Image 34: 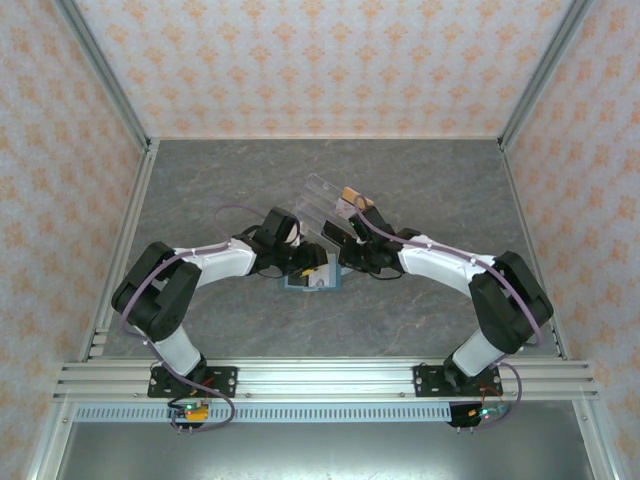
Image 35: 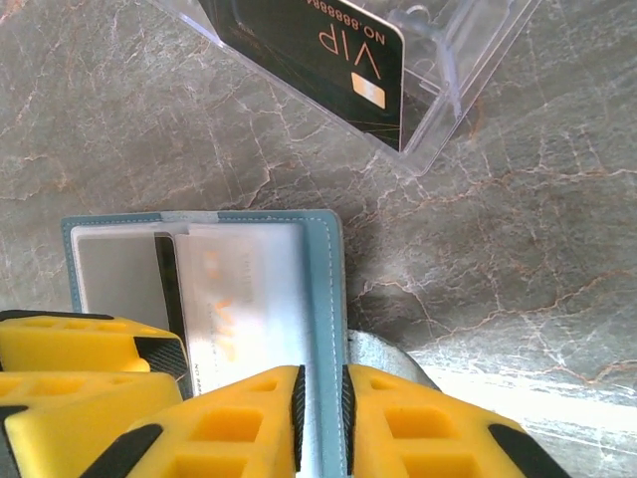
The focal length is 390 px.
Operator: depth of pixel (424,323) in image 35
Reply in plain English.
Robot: The camera is 13.4 centimetres from pixel (424,323) in image 35.
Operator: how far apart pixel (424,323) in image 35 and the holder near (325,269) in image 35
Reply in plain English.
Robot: Around 3.9 centimetres, point to point.
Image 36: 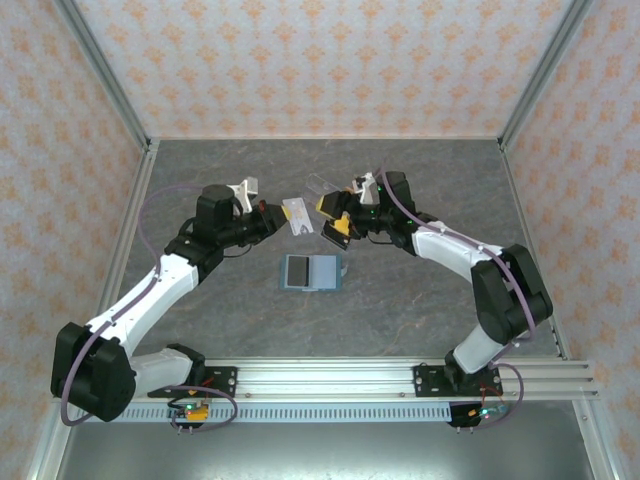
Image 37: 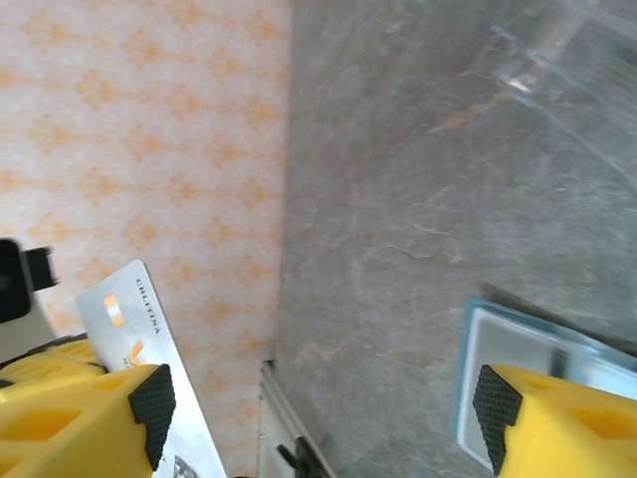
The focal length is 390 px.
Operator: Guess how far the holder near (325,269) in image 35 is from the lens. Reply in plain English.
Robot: It's 13.1 centimetres away.
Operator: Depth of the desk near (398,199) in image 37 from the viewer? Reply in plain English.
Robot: 34.8 centimetres or so.
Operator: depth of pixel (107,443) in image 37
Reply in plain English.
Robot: I'd estimate 6.8 centimetres.
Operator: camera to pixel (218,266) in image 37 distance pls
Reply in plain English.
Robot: It's 67.5 centimetres away.
